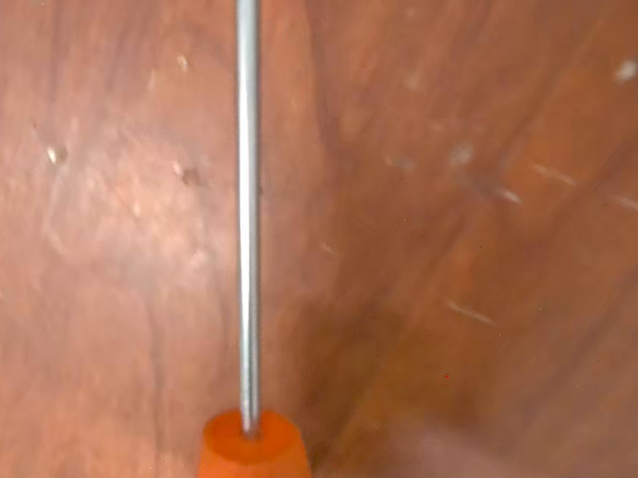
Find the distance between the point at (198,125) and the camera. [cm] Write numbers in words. nine centimetres
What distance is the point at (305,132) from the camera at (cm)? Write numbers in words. nine centimetres
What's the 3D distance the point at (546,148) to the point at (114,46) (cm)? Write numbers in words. seven centimetres
